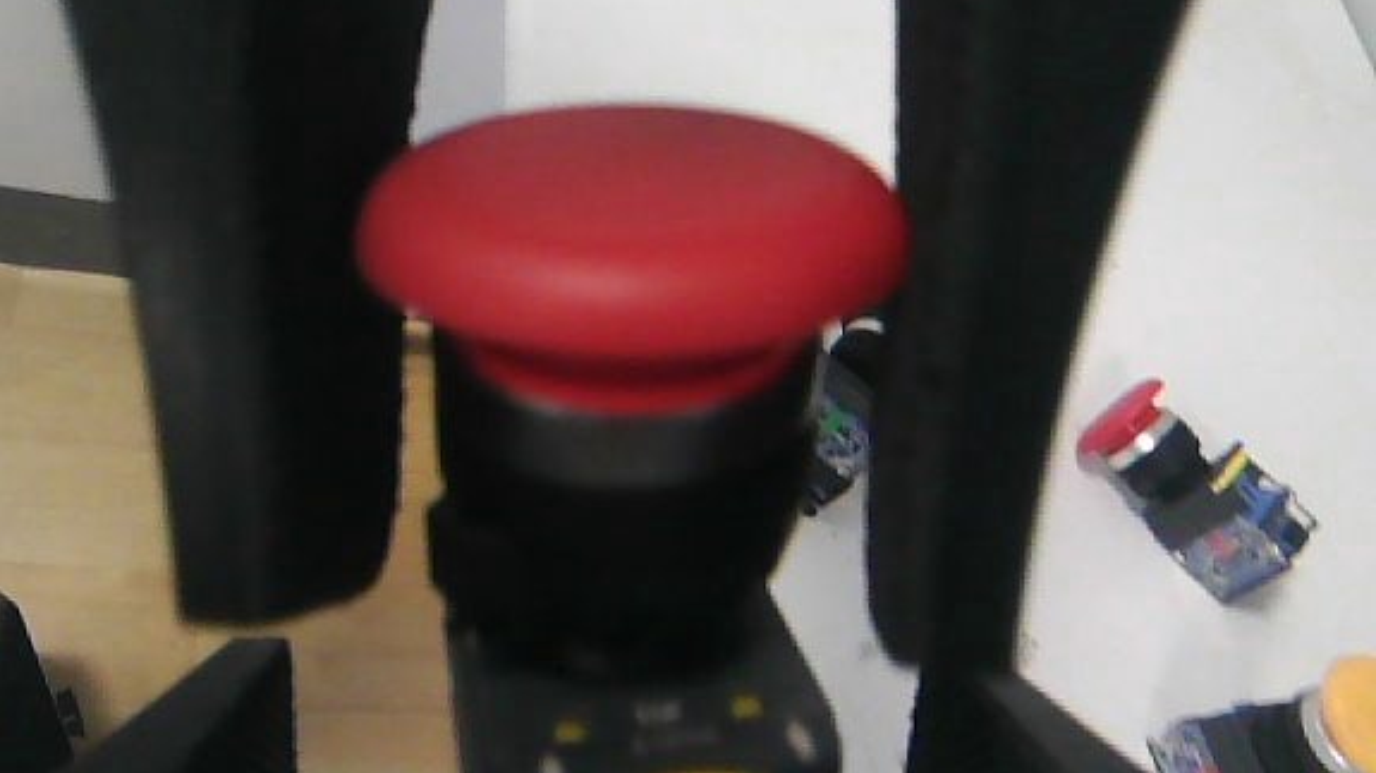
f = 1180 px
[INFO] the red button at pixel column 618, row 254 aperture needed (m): 0.035
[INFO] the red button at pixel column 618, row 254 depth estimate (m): 0.069
